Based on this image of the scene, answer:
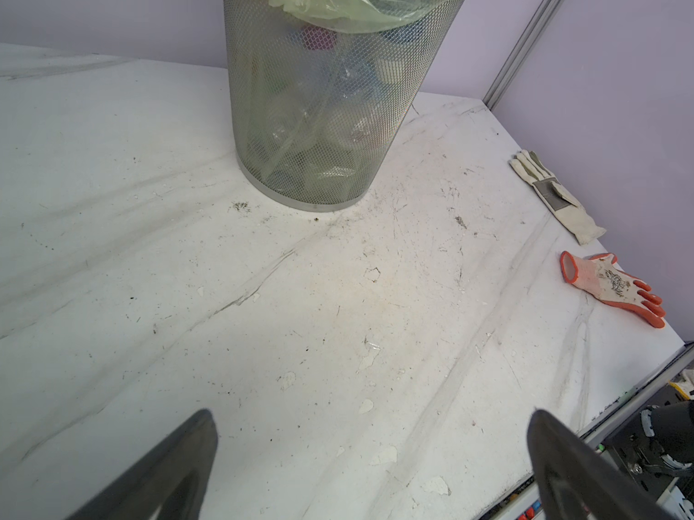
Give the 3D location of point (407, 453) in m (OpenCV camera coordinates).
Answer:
(0.062, 0.182, 0.312)

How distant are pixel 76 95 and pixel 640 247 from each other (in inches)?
40.62

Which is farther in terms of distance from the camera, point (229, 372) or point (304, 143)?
point (304, 143)

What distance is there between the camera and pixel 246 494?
0.876 feet

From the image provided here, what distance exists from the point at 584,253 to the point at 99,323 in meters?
0.762

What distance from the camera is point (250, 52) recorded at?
0.316 metres

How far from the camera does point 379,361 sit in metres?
0.355

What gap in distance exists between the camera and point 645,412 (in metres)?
0.393

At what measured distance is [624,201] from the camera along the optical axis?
627mm

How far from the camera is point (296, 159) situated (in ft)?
1.248

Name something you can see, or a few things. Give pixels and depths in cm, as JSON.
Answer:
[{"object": "pale glove", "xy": [557, 197], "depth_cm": 65.7}, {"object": "orange glove", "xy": [610, 287], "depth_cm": 52.0}]

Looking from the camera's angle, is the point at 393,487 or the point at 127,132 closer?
the point at 393,487

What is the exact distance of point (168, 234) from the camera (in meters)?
0.373

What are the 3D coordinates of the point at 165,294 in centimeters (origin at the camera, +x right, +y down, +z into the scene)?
(-18.4, 3.2, 33.7)

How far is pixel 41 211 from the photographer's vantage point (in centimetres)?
35.1

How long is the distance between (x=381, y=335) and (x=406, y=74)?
26.8 centimetres

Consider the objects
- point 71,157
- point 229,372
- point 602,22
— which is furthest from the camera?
point 602,22

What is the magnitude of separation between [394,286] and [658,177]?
0.620 meters
